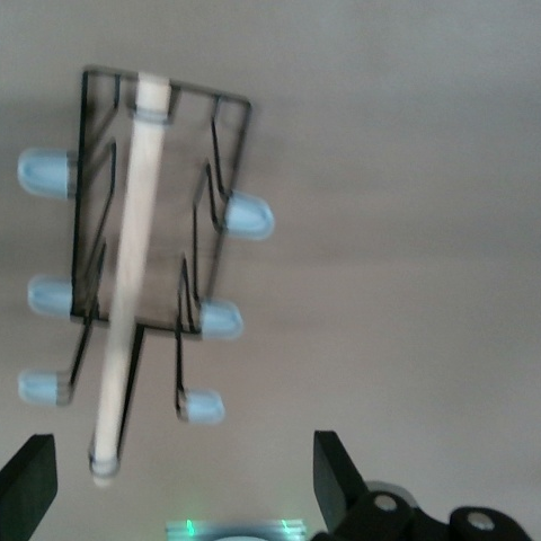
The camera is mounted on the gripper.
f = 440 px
lateral correction for the handle at pixel (x=126, y=271) = left
the handle at pixel (x=126, y=271) distance along gripper axis (cm) = 6.4
